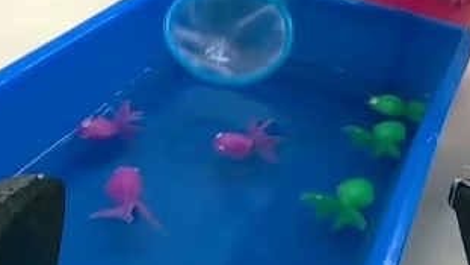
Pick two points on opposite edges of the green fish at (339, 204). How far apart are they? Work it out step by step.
Real size ≈ 3.1 cm
Opposite edges: (310, 204), (369, 204)
Size in the image = 369 − 310 = 59 px
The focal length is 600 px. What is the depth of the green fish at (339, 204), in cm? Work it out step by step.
Distance from the camera = focal length × real size ÷ size in the image = 600 × 3.1 ÷ 59 = 31.5 cm
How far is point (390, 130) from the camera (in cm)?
35.7
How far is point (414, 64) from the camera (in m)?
0.395
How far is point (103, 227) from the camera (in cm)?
28.1
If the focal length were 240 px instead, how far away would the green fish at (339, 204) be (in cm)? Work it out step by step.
Distance from the camera = focal length × real size ÷ size in the image = 240 × 3.1 ÷ 59 = 12.6 cm
